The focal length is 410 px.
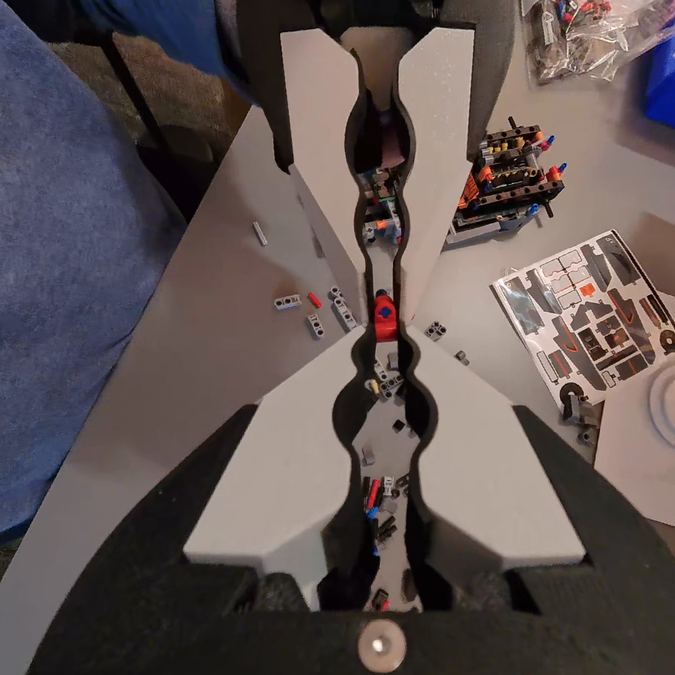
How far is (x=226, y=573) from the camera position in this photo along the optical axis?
0.200ft

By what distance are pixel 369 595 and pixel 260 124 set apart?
447mm

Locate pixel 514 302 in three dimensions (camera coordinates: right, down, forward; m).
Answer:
(0.176, -0.033, 0.384)

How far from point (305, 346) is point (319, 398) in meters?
0.28

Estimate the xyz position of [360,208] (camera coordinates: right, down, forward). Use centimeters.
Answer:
(0.9, -4.5, 14.8)

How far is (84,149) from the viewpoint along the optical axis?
318 millimetres

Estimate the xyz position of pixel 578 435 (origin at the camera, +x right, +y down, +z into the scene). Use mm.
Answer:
(229, 94, 352)

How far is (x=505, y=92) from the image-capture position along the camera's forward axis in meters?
0.45

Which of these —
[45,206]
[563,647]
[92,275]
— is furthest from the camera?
[92,275]

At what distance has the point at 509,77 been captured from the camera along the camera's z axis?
459 millimetres

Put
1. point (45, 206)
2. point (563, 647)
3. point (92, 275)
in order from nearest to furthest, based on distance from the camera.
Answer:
point (563, 647) < point (45, 206) < point (92, 275)

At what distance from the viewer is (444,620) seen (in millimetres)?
48

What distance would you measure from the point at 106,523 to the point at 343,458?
1.087 feet

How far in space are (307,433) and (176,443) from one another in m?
0.30

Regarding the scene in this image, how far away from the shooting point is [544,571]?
56 mm

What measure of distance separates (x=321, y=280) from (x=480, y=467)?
1.075 ft

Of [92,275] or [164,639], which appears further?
[92,275]

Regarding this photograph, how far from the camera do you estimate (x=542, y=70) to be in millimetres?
448

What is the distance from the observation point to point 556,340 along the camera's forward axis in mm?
376

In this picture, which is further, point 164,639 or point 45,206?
point 45,206

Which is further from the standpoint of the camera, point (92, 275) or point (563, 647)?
point (92, 275)

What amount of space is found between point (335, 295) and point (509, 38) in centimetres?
25.6

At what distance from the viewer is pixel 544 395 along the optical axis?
0.36m
